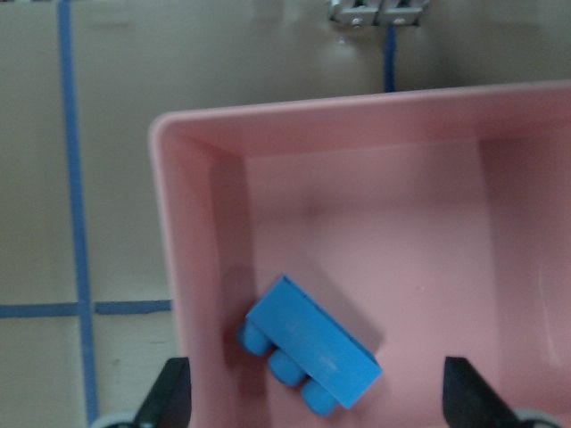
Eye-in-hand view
How far is it from the point at <310, 405> over to the point at <57, 221>?
[A] 144 mm
[B] 462 mm
[C] 258 mm
C
Is distance camera to the point at <310, 405> smaller than 800 mm?
[A] Yes
[B] No
A
Report the point-to-point distance between the point at <301, 381> and the point at <34, 267>.
[A] 879 mm
[B] 377 mm
[C] 247 mm
[D] 575 mm
C
Find the real distance, not the image one, between the point at <21, 235> and the point at <109, 405>.
[A] 56 mm
[B] 96 mm
[C] 280 mm
[D] 164 mm
D
Along the viewing direction, how far away is the point at <109, 405>?
[A] 356 mm
[B] 619 mm
A
